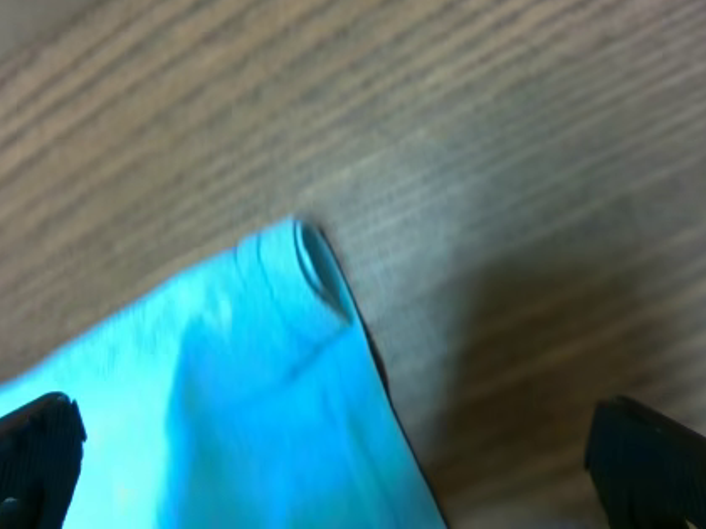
Query: Give the along-axis distance from the fingertip plane to the blue fabric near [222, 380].
Result: 0.033 m.
Query: distance left right from fingers to the blue fabric?
Result: Left by 0.027 m.
